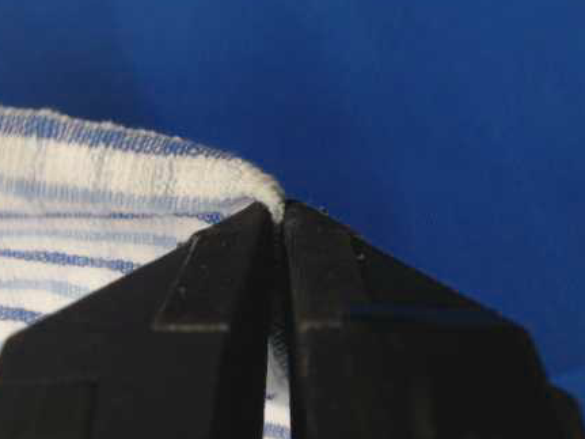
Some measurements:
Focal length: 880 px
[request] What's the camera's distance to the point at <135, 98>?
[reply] 30.8 cm
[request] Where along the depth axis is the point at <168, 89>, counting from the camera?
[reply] 31.0 cm
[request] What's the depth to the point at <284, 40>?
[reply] 32.2 cm
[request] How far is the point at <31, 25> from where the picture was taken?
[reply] 31.1 cm
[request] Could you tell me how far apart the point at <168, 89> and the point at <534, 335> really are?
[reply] 15.1 cm
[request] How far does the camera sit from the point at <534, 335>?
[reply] 29.9 cm
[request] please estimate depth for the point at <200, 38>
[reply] 31.8 cm
